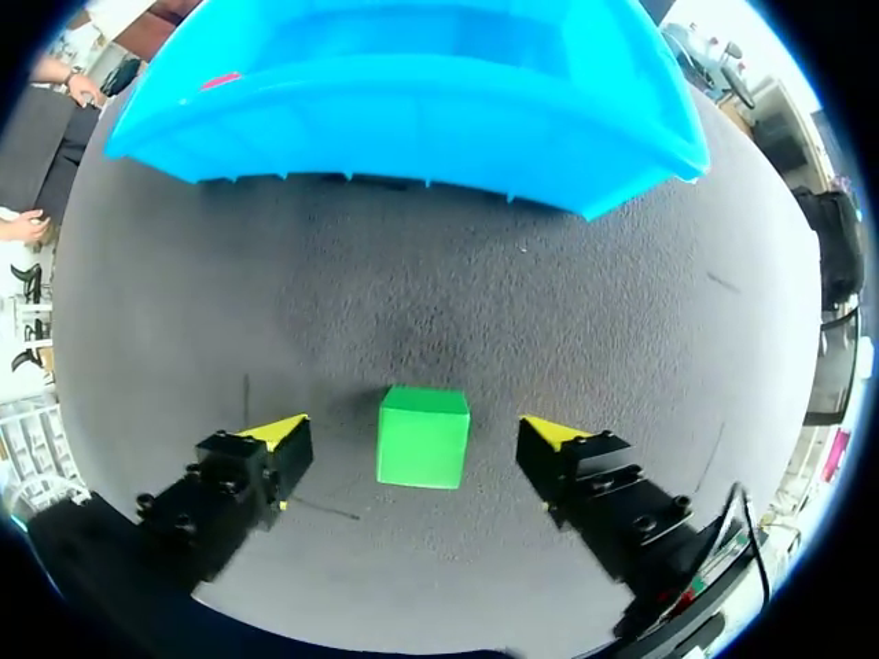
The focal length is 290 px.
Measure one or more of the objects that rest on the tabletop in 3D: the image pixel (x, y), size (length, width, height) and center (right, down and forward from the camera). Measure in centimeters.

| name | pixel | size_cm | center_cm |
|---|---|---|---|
| green cube | [422, 433] | [3.2, 2.9, 3.0] | [-0.5, 3.9, 10.4] |

